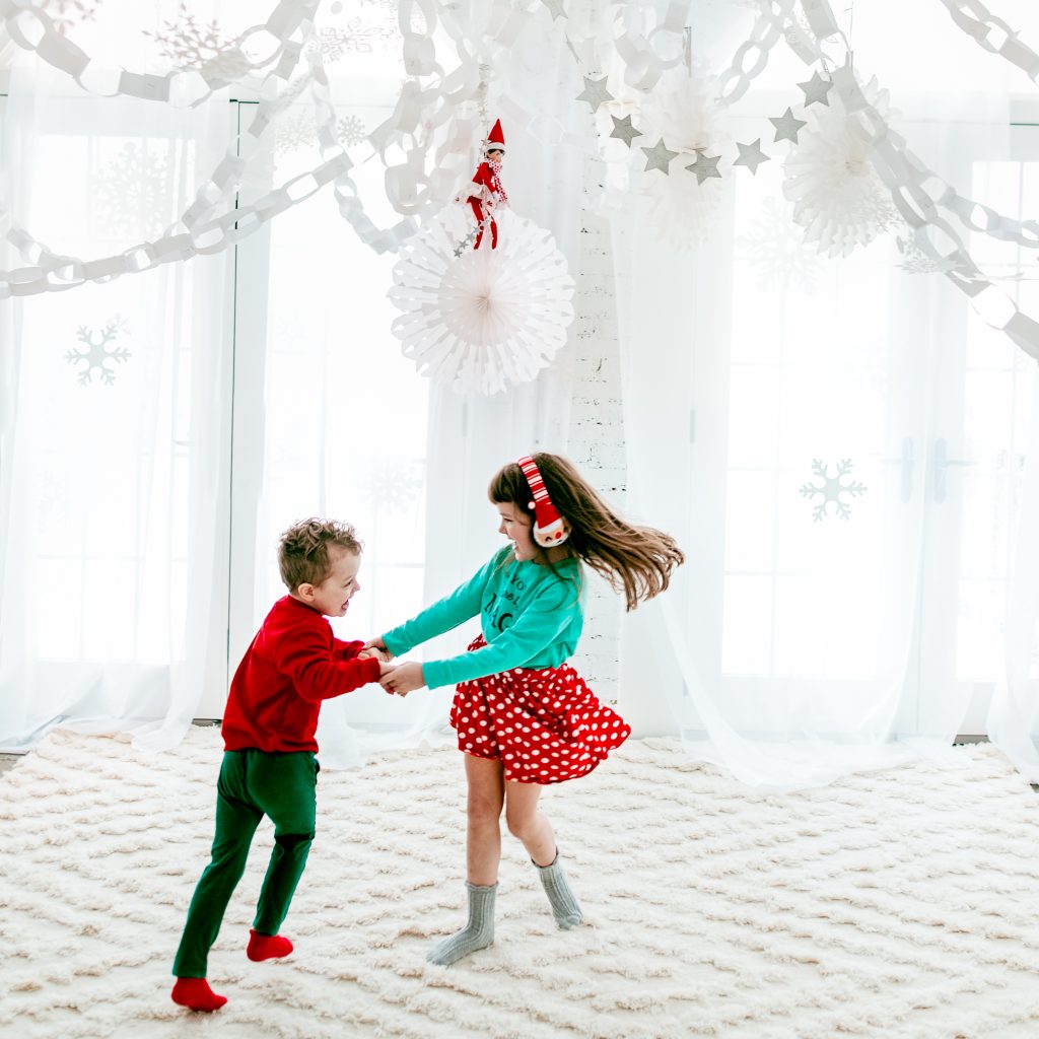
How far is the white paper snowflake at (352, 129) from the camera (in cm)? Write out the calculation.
Opposite edges: (352, 114), (352, 147)
True size ≈ 8.9 cm
Size in the image = 147 - 114 = 33 px
Focal length ≈ 1070 px
Distance from the camera = focal length · true size / size in the image = 1070 · 8.9 / 33 = 288.6 cm
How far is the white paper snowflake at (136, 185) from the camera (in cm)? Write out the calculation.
Opposite edges: (131, 140), (131, 243)
True size ≈ 30.0 cm
Size in the image = 243 - 140 = 103 px
Distance from the camera = focal length · true size / size in the image = 1070 · 30.0 / 103 = 311.7 cm
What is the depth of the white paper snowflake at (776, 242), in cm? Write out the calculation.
Opposite edges: (751, 209), (808, 290)
True size ≈ 29.0 cm
Size in the image = √((808 - 751)² + (290 - 209)²) = 99 px
Distance from the camera = focal length · true size / size in the image = 1070 · 29.0 / 99 = 313.4 cm
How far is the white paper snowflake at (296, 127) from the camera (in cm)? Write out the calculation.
Opposite edges: (299, 107), (299, 150)
True size ≈ 11.7 cm
Size in the image = 150 - 107 = 43 px
Distance from the camera = focal length · true size / size in the image = 1070 · 11.7 / 43 = 291.1 cm
